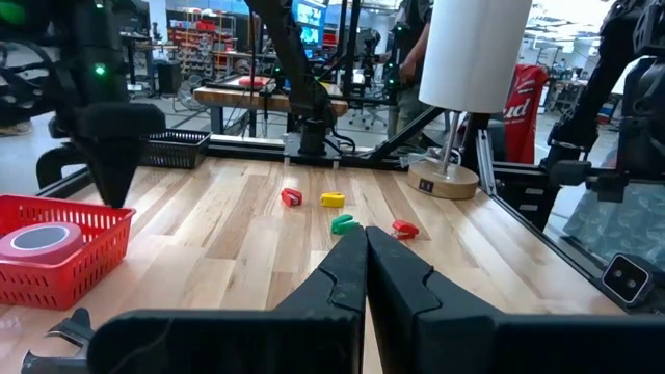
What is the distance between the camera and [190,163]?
2.100ft

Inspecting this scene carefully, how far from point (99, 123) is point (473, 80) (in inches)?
20.45

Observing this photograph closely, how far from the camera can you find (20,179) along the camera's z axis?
7.513 ft

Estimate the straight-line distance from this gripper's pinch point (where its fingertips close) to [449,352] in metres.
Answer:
0.064

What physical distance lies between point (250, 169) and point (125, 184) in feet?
1.138

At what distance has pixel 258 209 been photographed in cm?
53.5

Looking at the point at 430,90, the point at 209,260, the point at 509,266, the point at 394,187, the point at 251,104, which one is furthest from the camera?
the point at 251,104

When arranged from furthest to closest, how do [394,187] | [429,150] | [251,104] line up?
[251,104], [429,150], [394,187]

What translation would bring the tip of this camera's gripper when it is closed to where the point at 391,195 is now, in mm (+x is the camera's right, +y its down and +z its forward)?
(95, -8, 523)

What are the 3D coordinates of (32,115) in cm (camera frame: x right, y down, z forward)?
(-26.5, -6.5, 29.2)

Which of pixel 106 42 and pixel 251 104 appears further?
pixel 251 104

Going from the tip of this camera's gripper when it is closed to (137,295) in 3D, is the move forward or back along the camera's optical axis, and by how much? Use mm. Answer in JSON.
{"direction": "forward", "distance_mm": 219}

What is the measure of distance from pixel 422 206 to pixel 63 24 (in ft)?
1.744

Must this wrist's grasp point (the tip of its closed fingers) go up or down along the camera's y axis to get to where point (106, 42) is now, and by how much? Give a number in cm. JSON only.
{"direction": "up", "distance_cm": 16.2}

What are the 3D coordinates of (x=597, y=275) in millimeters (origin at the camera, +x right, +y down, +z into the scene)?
(342, 111, 433)

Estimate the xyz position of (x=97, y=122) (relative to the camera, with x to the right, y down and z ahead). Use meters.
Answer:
(-0.201, -0.058, 0.282)

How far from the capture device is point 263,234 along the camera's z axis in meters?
0.466

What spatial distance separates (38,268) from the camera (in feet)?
0.919

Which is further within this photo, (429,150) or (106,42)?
(429,150)

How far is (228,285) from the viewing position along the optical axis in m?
0.360

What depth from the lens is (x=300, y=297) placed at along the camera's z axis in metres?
0.063

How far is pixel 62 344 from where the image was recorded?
0.268 metres

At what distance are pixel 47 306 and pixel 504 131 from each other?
1.549m

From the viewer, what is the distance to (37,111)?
0.963ft

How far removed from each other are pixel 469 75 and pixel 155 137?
62.4cm

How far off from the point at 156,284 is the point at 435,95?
51.0 centimetres

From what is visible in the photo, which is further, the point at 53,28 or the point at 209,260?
the point at 209,260
